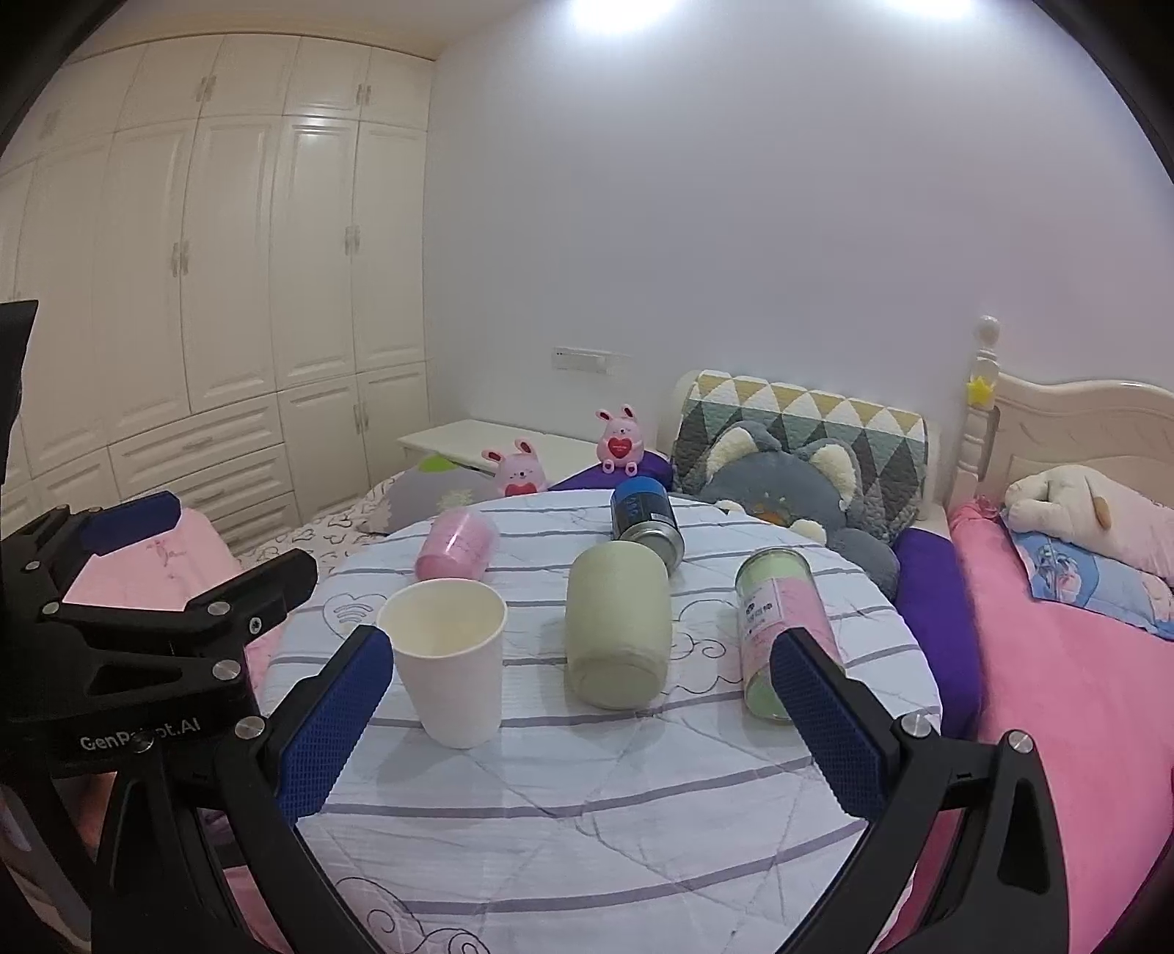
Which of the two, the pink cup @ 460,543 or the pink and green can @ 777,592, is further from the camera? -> The pink cup
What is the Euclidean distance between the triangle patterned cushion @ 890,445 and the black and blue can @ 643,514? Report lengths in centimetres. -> 83.2 cm
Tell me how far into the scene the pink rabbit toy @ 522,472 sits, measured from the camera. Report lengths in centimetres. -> 81.0 cm
